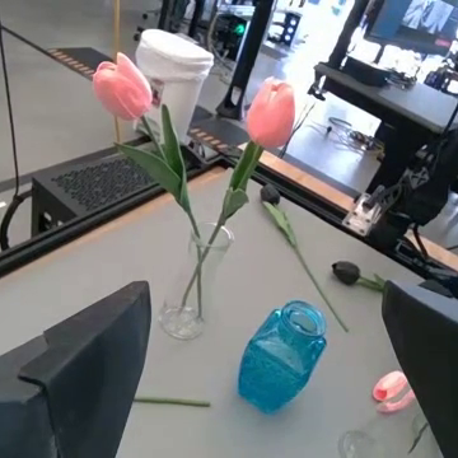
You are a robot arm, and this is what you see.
Taken left-right from the claw, the blue vase at 288,344 is located 0.047 metres right.
In this image, the pink tulip at 120,83 sits on the gripper's left.
Counting only the direction the gripper points, the pink tulip at 120,83 is ahead of the jaw tips by 0.198 metres.
The gripper's vertical error to the blue vase at 288,344, expressed in its own frame, is 0.177 metres down.
